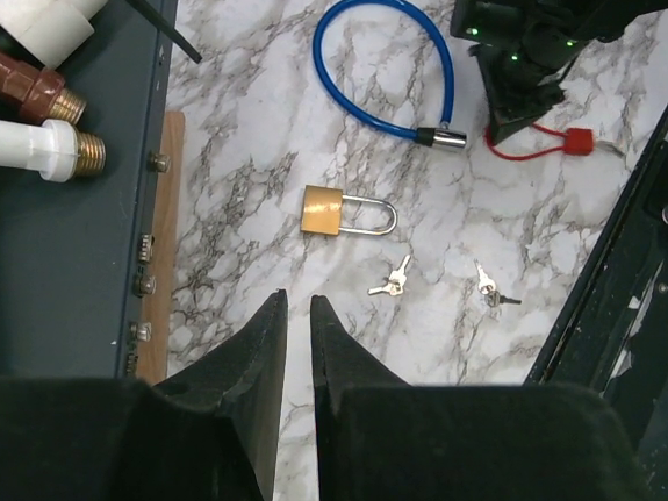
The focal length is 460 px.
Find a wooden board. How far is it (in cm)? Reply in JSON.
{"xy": [156, 307], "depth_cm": 50.3}
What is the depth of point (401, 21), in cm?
61.6
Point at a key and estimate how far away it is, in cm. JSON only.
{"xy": [486, 285], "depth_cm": 55.0}
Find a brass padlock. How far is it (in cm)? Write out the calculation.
Position in the image: (323, 202)
Edges: (304, 208), (396, 220)
Span in pixels = sqrt((396 - 304)**2 + (220 - 208)**2) = 93 px
Real span ~ 11.5 cm
Distance = focal length * real span / span in pixels = 460 * 11.5 / 93 = 56.9 cm
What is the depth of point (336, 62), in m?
0.59
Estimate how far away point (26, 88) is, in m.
0.20
